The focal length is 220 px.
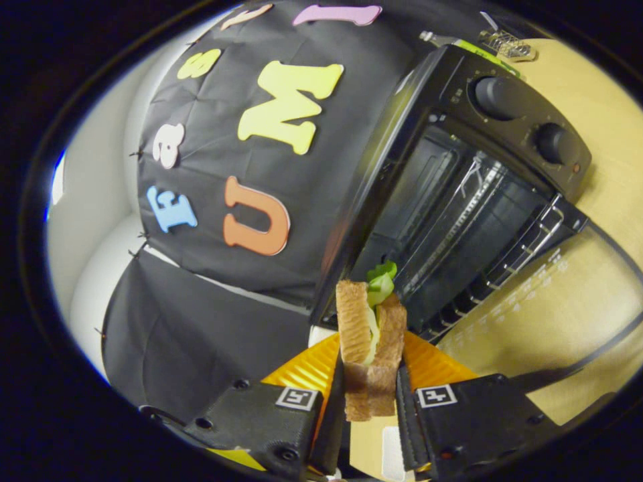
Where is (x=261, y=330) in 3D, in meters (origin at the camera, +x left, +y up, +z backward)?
(0.269, -0.416, -0.827)

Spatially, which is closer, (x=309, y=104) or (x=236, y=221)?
(x=309, y=104)

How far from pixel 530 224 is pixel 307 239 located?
0.650m

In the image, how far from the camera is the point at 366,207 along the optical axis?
150mm

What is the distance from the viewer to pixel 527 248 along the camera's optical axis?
5.51 inches

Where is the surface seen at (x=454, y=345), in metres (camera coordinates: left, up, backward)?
(-0.170, -0.163, -0.222)

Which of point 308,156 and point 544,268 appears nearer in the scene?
point 544,268

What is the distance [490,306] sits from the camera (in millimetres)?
188

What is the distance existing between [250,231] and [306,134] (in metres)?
0.445

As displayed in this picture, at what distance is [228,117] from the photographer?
0.601 m

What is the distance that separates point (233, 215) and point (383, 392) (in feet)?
2.704

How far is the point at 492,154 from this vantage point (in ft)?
0.351

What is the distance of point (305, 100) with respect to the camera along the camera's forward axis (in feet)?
1.656

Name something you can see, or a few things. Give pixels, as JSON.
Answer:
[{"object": "open toaster oven", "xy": [471, 194]}]

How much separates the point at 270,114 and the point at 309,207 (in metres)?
0.372

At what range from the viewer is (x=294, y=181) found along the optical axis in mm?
646

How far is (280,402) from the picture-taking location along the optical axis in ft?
0.184

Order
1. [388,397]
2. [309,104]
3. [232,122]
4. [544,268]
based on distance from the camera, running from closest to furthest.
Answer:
[388,397] → [544,268] → [309,104] → [232,122]
